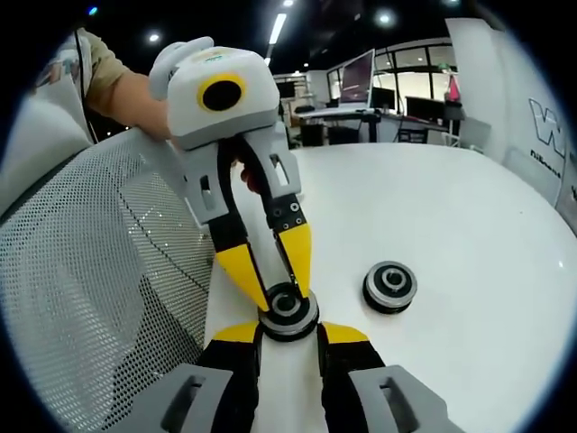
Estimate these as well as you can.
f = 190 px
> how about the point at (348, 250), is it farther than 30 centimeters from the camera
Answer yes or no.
No
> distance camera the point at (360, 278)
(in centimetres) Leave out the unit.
15.5
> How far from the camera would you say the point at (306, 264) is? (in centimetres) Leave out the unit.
12.0
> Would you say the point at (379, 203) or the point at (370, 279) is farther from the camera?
point at (379, 203)
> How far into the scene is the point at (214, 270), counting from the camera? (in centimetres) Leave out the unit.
18.4
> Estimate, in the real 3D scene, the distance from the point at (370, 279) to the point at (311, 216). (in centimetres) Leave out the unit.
12.5
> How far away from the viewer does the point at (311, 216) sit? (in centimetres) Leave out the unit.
23.9
